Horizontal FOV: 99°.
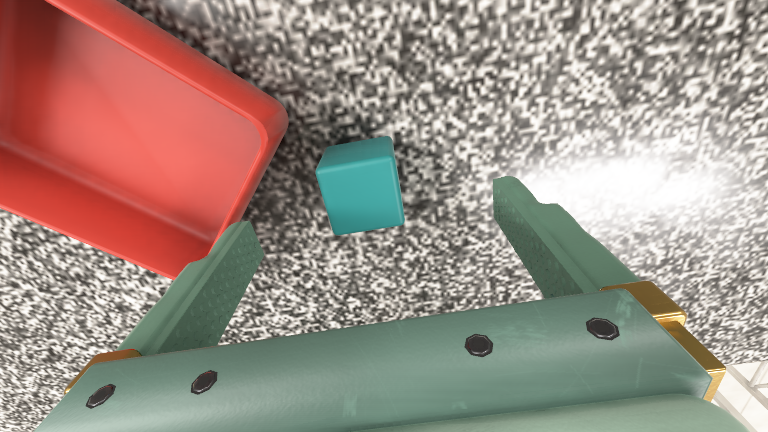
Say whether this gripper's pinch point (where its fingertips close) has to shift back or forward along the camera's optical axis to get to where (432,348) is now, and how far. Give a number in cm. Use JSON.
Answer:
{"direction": "back", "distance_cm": 9.5}

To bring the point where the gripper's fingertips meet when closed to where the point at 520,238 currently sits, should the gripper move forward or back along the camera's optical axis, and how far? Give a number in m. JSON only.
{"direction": "back", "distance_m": 0.034}

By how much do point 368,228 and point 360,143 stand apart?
49 mm

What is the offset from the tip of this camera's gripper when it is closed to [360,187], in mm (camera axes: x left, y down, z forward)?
(6, -15, 11)

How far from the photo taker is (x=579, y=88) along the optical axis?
0.593ft

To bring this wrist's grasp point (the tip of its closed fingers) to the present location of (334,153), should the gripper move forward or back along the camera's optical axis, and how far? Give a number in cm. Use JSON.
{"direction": "forward", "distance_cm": 2.4}

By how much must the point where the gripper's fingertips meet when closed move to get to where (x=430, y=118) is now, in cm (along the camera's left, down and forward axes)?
(-3.2, -5.7, 3.5)

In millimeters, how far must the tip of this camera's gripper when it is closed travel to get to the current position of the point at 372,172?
24

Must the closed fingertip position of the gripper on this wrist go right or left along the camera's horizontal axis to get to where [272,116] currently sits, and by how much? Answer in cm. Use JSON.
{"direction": "left", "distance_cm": 4.8}

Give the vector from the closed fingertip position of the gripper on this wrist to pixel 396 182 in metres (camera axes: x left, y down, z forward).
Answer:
(-0.012, -0.018, 0.011)

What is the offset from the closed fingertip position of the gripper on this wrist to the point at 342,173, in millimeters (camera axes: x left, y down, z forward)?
(15, -22, 8)

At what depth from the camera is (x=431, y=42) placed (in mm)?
169

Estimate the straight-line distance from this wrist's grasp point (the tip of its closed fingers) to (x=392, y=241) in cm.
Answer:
7.7

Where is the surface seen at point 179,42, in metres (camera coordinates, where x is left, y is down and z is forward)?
(0.099, -0.084, 0.158)

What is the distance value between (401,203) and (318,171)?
1.77 inches

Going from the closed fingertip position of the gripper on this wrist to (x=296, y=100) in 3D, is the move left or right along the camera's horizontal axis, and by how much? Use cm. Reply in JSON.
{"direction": "left", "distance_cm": 4.3}

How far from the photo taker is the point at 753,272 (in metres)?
0.245

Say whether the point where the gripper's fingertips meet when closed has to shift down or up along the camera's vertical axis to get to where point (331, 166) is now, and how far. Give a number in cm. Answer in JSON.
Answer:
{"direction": "up", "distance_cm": 2.5}

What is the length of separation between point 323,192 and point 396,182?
0.122 ft

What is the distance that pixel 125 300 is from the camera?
0.820 feet
